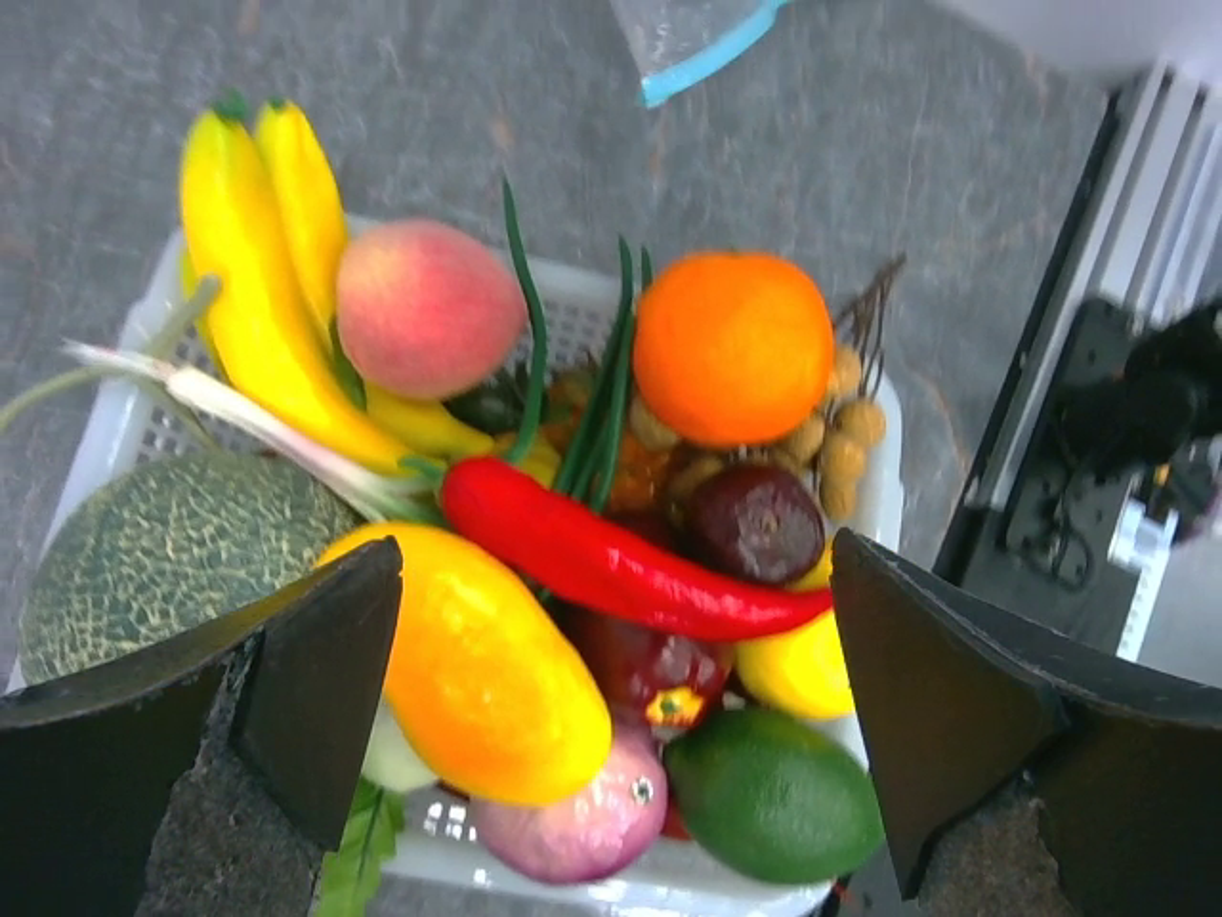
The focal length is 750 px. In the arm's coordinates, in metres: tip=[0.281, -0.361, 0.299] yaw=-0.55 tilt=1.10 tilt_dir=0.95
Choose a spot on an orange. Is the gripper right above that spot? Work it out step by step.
Orange: at (736, 342)
Spot straight below the gripper: (575, 585)
Offset right in the picture ~ 0.052 m
Offset up in the picture ~ 0.080 m
Picture right, in the arm's axes = (cos(yaw), sin(yaw)) = (cos(-0.55), sin(-0.55)) = (0.853, -0.523)
Picture up, in the arm's axes = (-sin(yaw), cos(yaw)) = (0.523, 0.853)
Move = offset right * picture right + offset up * picture up = 0.052 * (0.853, -0.523) + 0.080 * (0.523, 0.853) = (0.086, 0.041) m
New position = tip + move = (0.281, -0.361) + (0.086, 0.041) = (0.367, -0.320) m
Length of the move = sqrt(0.086**2 + 0.041**2) = 0.095 m
Lined up (within 0.02 m)? 0.095 >= 0.02, so no
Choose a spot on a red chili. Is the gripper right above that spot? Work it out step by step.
Red chili: at (592, 562)
Spot straight below the gripper: (575, 585)
Offset right in the picture ~ 0.005 m
Offset up in the picture ~ 0.008 m
Picture right, in the arm's axes = (cos(yaw), sin(yaw)) = (cos(-0.55), sin(-0.55)) = (0.853, -0.523)
Picture up, in the arm's axes = (-sin(yaw), cos(yaw)) = (0.523, 0.853)
Move = offset right * picture right + offset up * picture up = 0.005 * (0.853, -0.523) + 0.008 * (0.523, 0.853) = (0.008, 0.004) m
New position = tip + move = (0.281, -0.361) + (0.008, 0.004) = (0.289, -0.357) m
Length of the move = sqrt(0.008**2 + 0.004**2) = 0.009 m
Lined up (within 0.02 m)? 0.009 < 0.02, so yes
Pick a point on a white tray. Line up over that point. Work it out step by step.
White tray: at (676, 879)
Spot straight below the gripper: (575, 585)
Offset right in the picture ~ 0.049 m
Offset up in the picture ~ -0.119 m
Picture right, in the arm's axes = (cos(yaw), sin(yaw)) = (cos(-0.55), sin(-0.55)) = (0.853, -0.523)
Picture up, in the arm's axes = (-sin(yaw), cos(yaw)) = (0.523, 0.853)
Move = offset right * picture right + offset up * picture up = 0.049 * (0.853, -0.523) + (-0.119) * (0.523, 0.853) = (-0.020, -0.127) m
New position = tip + move = (0.281, -0.361) + (-0.020, -0.127) = (0.261, -0.488) m
Length of the move = sqrt((-0.020)**2 + (-0.127)**2) = 0.129 m
Lined up to begin with (within 0.02 m)? 0.129 >= 0.02, so no
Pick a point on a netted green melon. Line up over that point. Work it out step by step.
Netted green melon: at (193, 535)
Spot straight below the gripper: (575, 585)
Offset right in the picture ~ -0.124 m
Offset up in the picture ~ 0.015 m
Picture right, in the arm's axes = (cos(yaw), sin(yaw)) = (cos(-0.55), sin(-0.55)) = (0.853, -0.523)
Picture up, in the arm's axes = (-sin(yaw), cos(yaw)) = (0.523, 0.853)
Move = offset right * picture right + offset up * picture up = -0.124 * (0.853, -0.523) + 0.015 * (0.523, 0.853) = (-0.098, 0.078) m
New position = tip + move = (0.281, -0.361) + (-0.098, 0.078) = (0.183, -0.283) m
Length of the move = sqrt((-0.098)**2 + 0.078**2) = 0.125 m
Lined up to begin with (within 0.02 m)? 0.125 >= 0.02, so no
